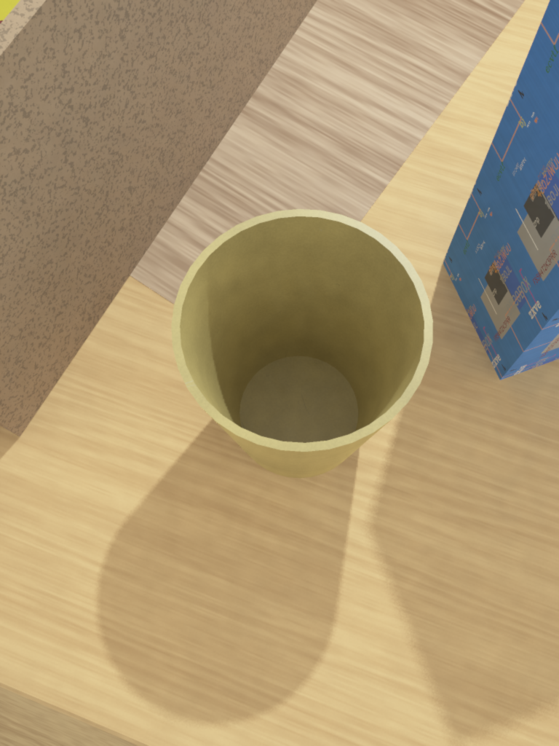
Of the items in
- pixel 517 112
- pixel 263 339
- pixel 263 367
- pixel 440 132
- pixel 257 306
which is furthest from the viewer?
pixel 440 132

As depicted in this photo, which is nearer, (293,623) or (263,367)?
(293,623)

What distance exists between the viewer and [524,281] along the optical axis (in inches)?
12.29

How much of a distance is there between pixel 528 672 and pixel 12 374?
262 mm

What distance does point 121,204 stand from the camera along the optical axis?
0.350 m

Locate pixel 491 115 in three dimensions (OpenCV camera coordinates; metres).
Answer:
(0.120, -0.145, 0.426)

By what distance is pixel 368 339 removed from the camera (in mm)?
326

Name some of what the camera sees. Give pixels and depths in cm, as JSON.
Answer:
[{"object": "cup", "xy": [301, 336], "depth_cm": 35.8}]

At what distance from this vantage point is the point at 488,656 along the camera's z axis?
0.334 metres

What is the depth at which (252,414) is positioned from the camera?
36.7cm

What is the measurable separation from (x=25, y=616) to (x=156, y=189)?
0.211 metres

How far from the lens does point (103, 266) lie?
1.194 ft

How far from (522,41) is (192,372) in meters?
0.314

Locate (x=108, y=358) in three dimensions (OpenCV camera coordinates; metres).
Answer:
(-0.086, -0.007, 0.382)

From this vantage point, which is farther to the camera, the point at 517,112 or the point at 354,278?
the point at 354,278

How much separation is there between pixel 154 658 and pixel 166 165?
0.763ft

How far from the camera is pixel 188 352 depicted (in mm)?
271

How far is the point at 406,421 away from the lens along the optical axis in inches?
14.52
